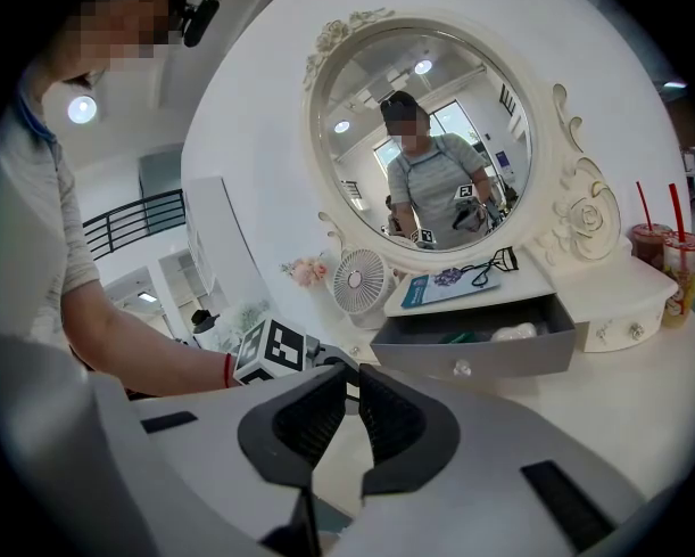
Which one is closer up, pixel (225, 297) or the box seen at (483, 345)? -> the box seen at (483, 345)
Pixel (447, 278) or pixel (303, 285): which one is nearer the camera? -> pixel (447, 278)
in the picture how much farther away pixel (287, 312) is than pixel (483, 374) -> 861 millimeters
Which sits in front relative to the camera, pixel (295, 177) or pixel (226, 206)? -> pixel (295, 177)
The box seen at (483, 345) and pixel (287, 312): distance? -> 1013 millimeters
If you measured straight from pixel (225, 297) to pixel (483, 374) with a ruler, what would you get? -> 1119 millimeters
